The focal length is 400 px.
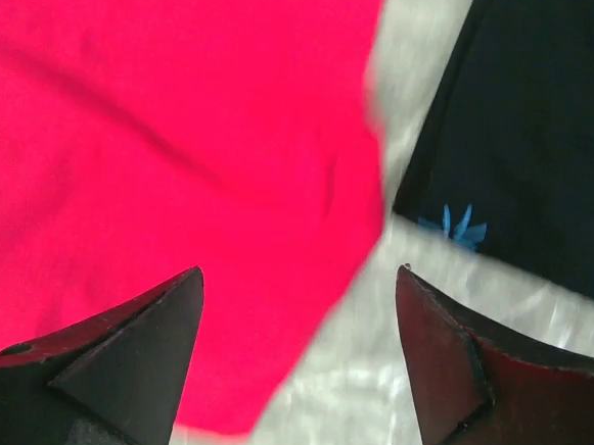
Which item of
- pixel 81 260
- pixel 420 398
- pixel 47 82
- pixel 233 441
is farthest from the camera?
pixel 233 441

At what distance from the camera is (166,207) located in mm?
292

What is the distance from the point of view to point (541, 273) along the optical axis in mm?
293

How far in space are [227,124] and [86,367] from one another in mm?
230

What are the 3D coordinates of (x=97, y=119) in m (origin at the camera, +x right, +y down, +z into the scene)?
(-0.136, -0.070, 0.279)

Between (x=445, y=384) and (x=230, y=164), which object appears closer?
(x=445, y=384)

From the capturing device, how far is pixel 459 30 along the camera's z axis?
281 mm

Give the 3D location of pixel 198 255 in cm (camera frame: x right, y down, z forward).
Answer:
(-7.2, 2.5, 29.9)

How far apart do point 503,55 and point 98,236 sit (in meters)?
0.31

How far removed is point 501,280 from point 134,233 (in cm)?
28.6

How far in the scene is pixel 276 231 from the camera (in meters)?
0.30

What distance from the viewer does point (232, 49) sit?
276 mm

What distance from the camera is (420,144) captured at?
27.9 centimetres

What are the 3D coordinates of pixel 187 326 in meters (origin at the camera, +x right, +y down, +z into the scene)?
(-0.036, 0.034, 0.133)

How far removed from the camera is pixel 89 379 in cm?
7.6

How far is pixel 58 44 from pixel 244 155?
140 mm

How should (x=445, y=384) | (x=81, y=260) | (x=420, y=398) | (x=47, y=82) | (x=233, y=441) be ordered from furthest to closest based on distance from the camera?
(x=233, y=441) → (x=81, y=260) → (x=47, y=82) → (x=420, y=398) → (x=445, y=384)

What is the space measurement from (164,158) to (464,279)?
9.65 inches

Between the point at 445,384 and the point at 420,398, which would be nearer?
the point at 445,384

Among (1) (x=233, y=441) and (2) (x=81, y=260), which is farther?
(1) (x=233, y=441)

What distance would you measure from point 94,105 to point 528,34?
0.30 m

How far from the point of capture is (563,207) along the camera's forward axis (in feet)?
0.93

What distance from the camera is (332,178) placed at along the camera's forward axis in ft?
0.96
